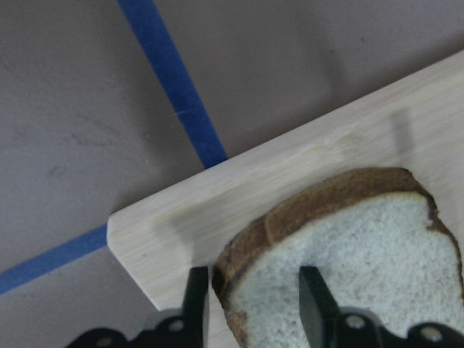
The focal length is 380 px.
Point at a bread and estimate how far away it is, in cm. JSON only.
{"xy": [366, 225], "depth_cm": 14.3}
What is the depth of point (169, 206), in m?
0.142
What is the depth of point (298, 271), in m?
0.147
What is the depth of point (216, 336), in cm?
17.6
